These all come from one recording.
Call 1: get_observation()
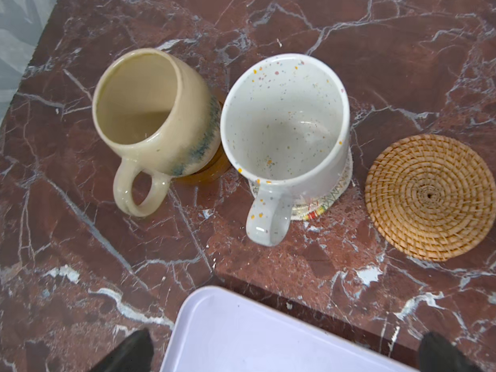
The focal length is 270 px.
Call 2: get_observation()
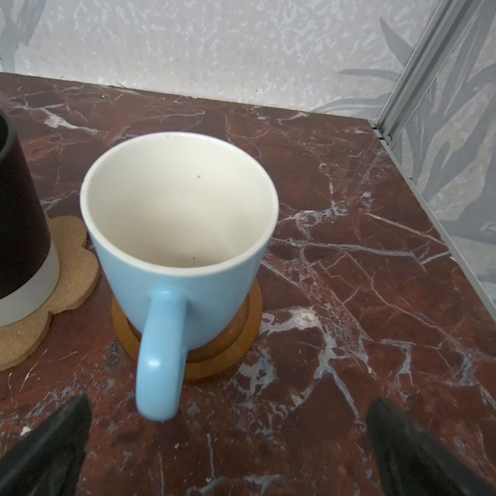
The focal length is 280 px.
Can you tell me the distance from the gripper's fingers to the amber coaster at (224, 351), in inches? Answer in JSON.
{"result_in": 3.6}
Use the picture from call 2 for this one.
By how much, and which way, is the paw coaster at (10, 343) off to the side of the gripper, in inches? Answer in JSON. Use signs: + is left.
{"left_in": 5.2}
